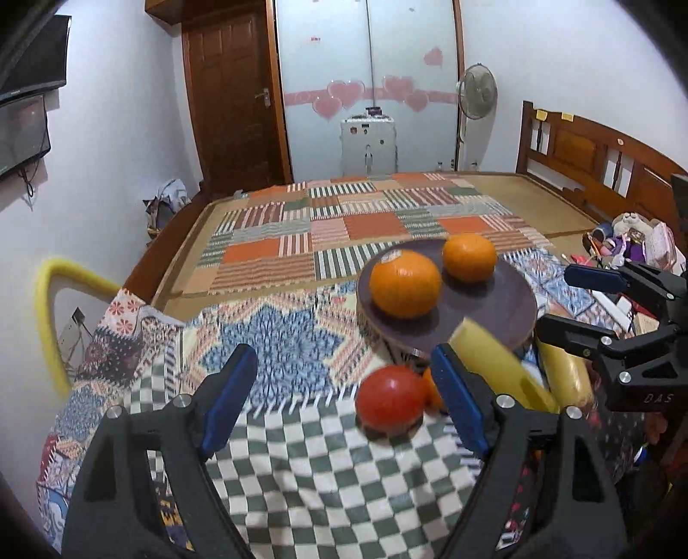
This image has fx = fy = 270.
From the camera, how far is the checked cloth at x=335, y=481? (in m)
~0.14 m
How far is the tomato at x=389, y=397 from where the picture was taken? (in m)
~0.15 m
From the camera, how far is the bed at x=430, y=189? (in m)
~1.09 m
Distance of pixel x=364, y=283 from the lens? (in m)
~0.27 m
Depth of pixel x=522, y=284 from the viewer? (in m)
~0.25 m
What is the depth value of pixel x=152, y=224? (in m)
~1.41 m
